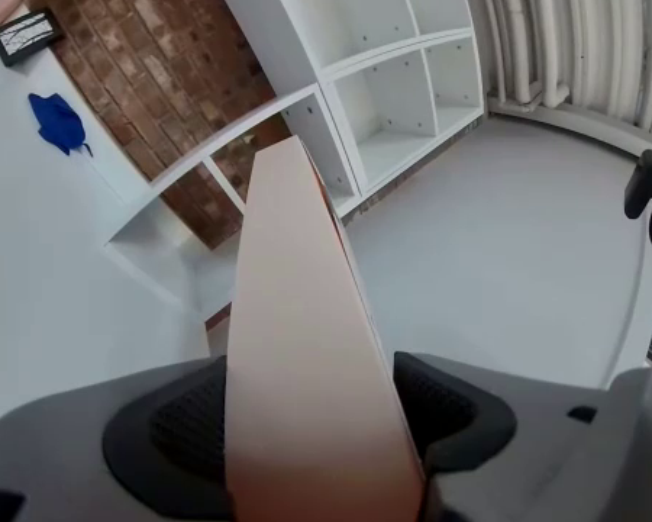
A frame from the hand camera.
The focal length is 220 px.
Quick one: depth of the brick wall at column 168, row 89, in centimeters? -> The distance from the camera to the brick wall at column 168, row 89 is 40.3 cm.
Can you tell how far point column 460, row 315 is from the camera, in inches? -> Point column 460, row 315 sits 22.7 in from the camera.
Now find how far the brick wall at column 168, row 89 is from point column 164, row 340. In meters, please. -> In the real scene, point column 164, row 340 and the brick wall at column 168, row 89 are separated by 0.612 m, point to point.
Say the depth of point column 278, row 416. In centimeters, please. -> The distance from the camera to point column 278, row 416 is 6.3 cm.
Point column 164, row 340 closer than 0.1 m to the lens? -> No
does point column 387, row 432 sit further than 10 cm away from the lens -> No
